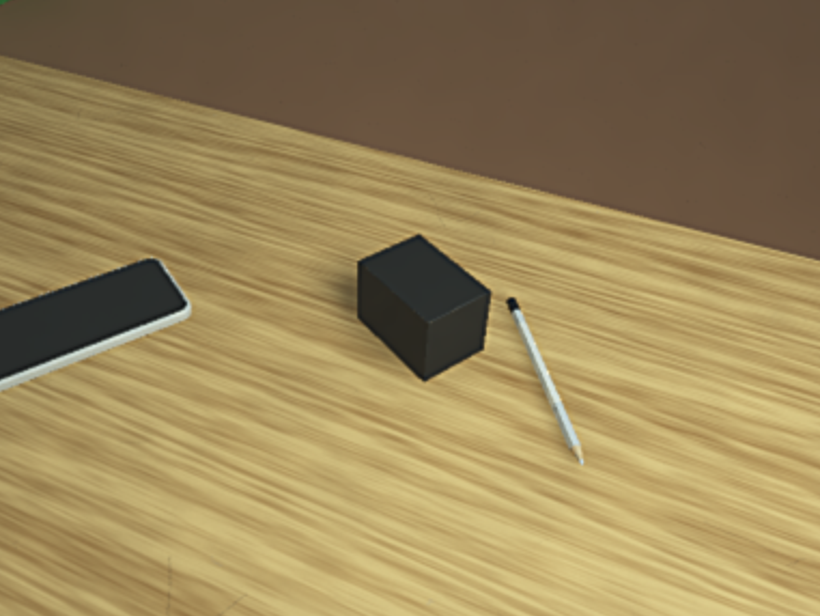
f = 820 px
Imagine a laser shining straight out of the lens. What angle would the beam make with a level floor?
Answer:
roughly 42 degrees
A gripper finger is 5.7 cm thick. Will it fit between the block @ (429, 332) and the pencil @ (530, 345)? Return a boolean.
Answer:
false
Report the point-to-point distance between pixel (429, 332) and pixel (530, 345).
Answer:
roughly 8.1 cm
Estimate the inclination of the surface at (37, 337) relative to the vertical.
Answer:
roughly 90 degrees
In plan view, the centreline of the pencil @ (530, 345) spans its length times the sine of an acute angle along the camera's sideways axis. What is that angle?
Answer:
roughly 13 degrees
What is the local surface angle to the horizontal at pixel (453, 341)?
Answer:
roughly 90 degrees
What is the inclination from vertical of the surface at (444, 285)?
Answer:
roughly 90 degrees
